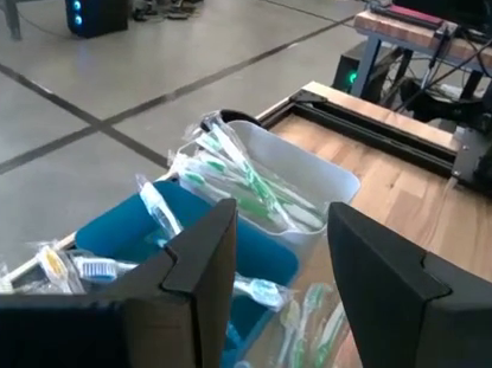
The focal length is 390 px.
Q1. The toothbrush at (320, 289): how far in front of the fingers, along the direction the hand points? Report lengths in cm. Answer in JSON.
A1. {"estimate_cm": 24}

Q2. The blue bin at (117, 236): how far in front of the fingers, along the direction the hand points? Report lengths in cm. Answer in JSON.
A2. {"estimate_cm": 25}

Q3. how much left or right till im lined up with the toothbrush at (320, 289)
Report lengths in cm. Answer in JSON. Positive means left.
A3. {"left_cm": -6}

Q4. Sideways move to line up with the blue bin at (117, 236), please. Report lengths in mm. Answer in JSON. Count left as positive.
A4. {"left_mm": 150}

